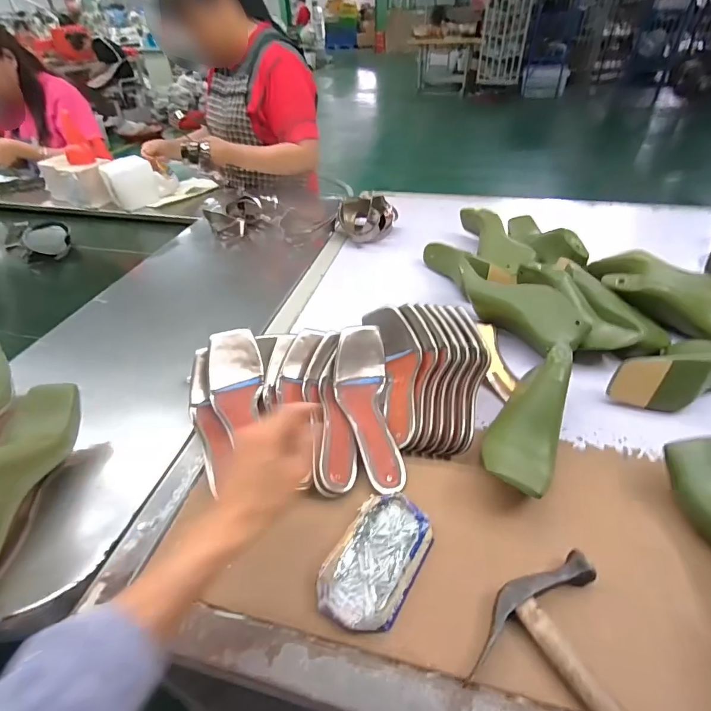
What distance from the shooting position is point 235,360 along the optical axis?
0.582m

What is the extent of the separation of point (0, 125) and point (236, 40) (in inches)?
43.88

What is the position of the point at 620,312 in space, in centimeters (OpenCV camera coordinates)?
(41.3, -6.6, 63.9)

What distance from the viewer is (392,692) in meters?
0.335

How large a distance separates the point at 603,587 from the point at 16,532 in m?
0.628

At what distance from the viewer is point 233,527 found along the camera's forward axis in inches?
12.31

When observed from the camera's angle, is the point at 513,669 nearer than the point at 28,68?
Yes

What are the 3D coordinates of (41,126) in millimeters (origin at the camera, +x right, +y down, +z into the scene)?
(-1158, -844, 1517)

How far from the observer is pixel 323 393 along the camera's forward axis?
1.846 ft

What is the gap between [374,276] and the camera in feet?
2.905

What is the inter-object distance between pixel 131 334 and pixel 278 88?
827mm

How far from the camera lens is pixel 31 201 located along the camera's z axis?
1.426 meters

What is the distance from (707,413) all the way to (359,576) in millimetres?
559

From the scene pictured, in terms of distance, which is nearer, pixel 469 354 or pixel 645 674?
pixel 645 674

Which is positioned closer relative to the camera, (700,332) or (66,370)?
(700,332)

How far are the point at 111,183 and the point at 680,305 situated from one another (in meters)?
1.383

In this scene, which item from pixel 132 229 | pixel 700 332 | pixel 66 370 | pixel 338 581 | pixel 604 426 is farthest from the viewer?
pixel 132 229

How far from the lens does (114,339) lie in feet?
2.819

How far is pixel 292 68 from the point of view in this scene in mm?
1187

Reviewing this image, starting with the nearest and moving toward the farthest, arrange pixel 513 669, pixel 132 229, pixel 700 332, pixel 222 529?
pixel 222 529 → pixel 513 669 → pixel 700 332 → pixel 132 229

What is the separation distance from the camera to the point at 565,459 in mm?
499

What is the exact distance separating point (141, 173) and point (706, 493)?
1.437 meters

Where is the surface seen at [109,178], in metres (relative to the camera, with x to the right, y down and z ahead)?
(-0.692, -0.498, 1.157)
